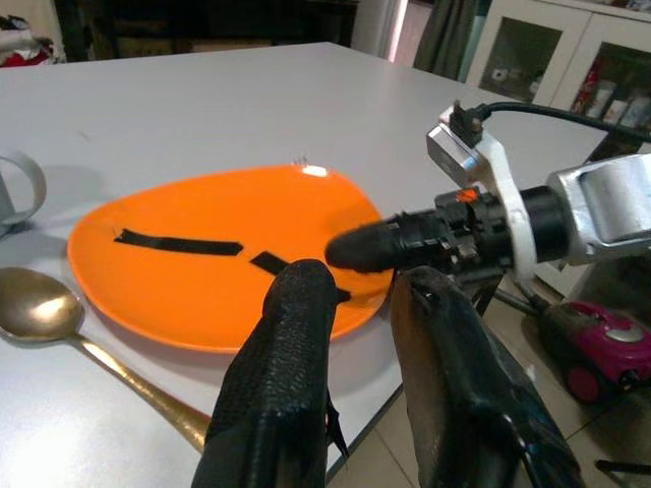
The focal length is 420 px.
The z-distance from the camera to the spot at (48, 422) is 0.20 meters.
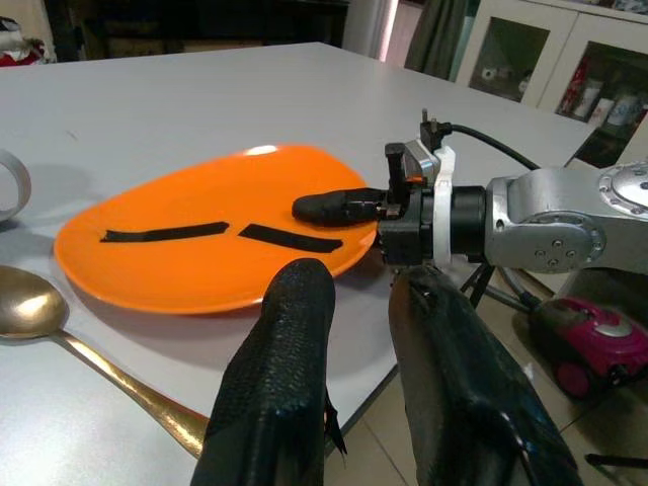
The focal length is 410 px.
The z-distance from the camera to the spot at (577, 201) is 0.23 meters.
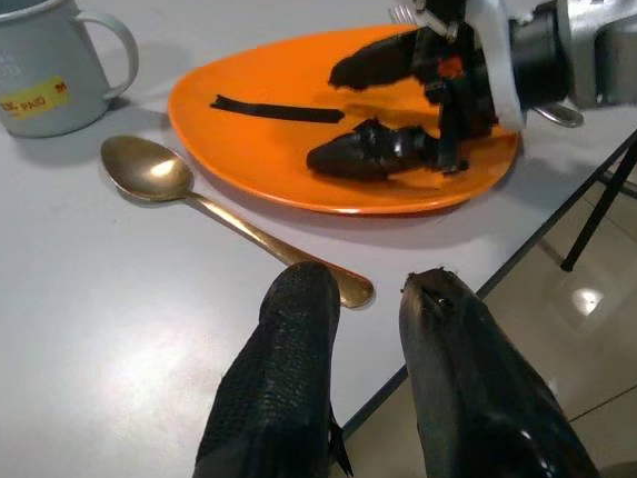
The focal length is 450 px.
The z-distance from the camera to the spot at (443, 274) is 0.09 meters.
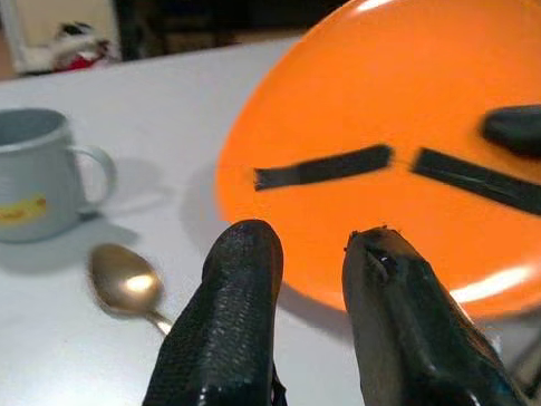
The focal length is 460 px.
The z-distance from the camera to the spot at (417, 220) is 0.25 meters.
